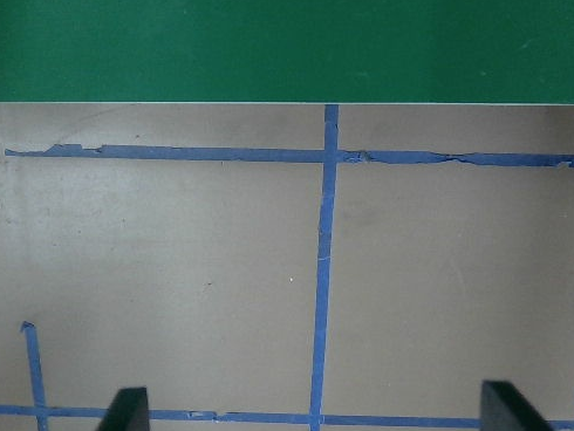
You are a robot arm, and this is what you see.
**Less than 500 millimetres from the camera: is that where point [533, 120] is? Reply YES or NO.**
YES

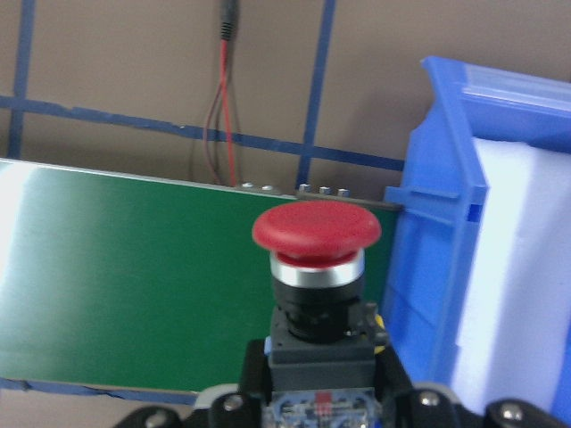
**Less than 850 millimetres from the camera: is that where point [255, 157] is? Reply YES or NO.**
YES

